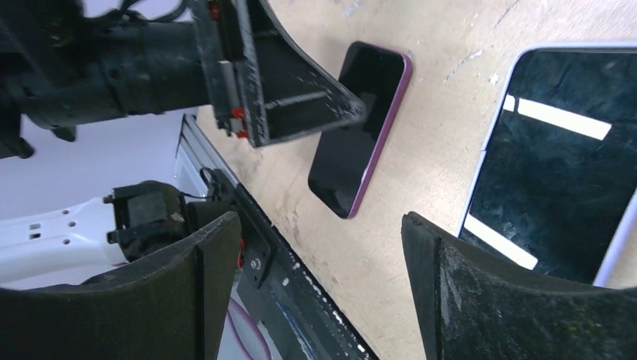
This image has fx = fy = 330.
> Tool tip moves 27 cm along its heading. Still short of the purple phone at (375,76) afterwards? Answer in JSON.
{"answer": false}
> Ignoring left-right and up-down, how far ahead of the fingers along the approach axis is the lavender-rimmed phone at (551,210)? Answer in centimetres. Answer in JSON.
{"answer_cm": 1.3}
> Where does the lavender-rimmed phone at (551,210) sit laterally compared with the fingertips? Answer in centimetres. Answer in JSON. Positive means left.
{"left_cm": -11.9}
> Which way is the purple phone at (375,76) from the fingertips, left or right, and how far? Answer in centimetres. Answer in JSON. Count left as positive.
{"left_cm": -4.3}
